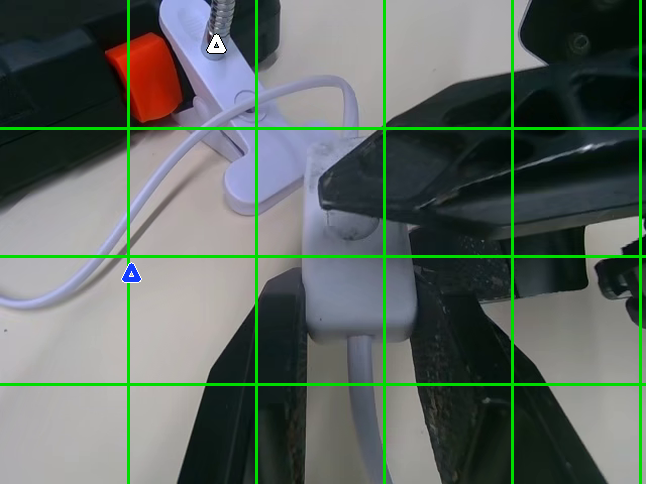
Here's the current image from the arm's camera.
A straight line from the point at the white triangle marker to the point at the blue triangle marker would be 11.4 centimetres long.
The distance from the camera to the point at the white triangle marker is 18.6 centimetres.
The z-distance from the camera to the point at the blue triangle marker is 17.8 centimetres.
